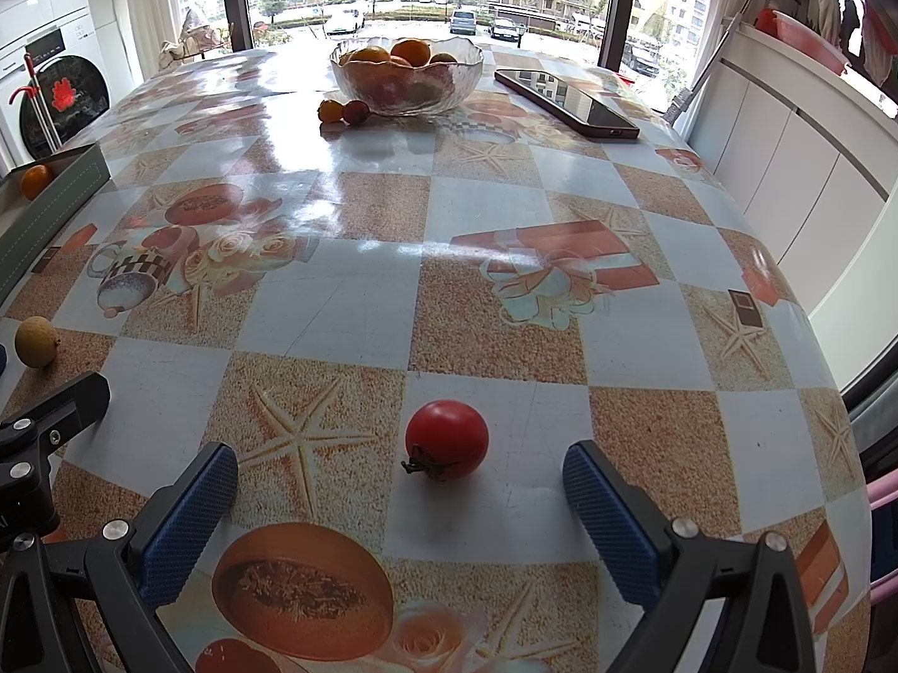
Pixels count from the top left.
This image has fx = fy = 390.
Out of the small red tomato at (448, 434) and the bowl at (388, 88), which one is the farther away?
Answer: The bowl
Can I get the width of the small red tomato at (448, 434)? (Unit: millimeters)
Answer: 22 mm
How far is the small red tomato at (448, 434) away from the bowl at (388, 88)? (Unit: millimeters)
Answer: 240 mm
